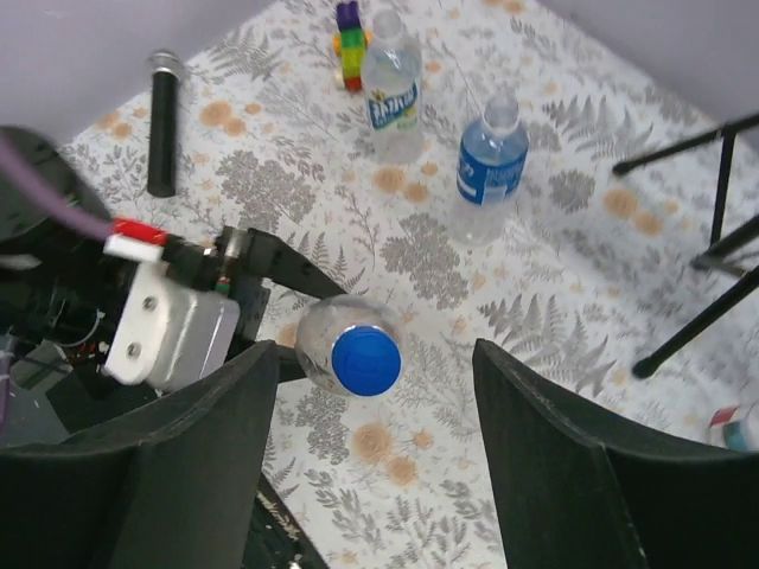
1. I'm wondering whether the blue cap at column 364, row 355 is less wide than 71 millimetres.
Yes.
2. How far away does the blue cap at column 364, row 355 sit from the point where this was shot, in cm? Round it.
Approximately 20 centimetres.
